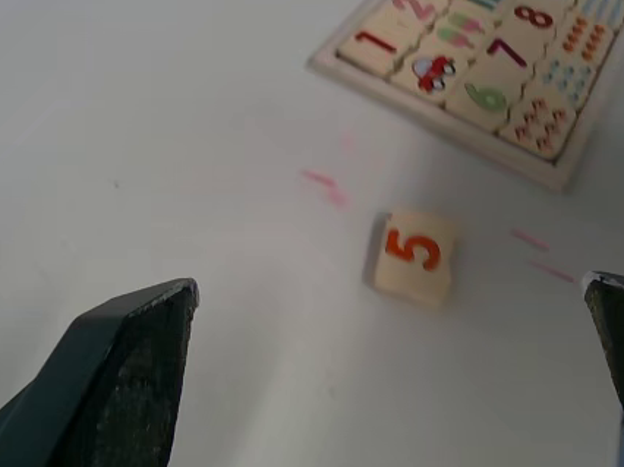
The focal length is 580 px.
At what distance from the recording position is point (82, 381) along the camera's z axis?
0.065 meters

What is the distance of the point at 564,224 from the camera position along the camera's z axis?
0.770ft

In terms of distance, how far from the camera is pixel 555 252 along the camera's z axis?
227 mm

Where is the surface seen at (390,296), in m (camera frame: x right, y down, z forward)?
(0.029, 0.023, 0.210)

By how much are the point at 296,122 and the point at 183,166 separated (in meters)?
0.052

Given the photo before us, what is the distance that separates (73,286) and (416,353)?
120 millimetres

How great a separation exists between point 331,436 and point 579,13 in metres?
0.260

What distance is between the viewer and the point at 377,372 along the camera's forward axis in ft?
0.636

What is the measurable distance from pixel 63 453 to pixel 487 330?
172 millimetres

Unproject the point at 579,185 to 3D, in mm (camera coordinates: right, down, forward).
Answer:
(118, -21, 247)

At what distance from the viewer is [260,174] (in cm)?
23.2

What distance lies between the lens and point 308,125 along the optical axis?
0.249 metres

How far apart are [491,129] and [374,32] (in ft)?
0.248

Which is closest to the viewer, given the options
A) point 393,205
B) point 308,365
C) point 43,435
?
point 43,435

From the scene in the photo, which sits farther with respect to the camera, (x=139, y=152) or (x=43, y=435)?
(x=139, y=152)

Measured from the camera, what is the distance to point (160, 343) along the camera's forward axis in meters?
0.085

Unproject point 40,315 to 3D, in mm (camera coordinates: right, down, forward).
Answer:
(-90, 27, 193)

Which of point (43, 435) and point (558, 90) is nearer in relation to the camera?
point (43, 435)

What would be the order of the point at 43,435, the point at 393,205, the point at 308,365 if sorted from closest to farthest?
1. the point at 43,435
2. the point at 308,365
3. the point at 393,205

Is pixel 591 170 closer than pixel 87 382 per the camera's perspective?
No

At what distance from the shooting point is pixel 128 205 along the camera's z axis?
0.219 m

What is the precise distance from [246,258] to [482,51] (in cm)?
16.1

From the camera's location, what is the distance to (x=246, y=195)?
22.6 centimetres
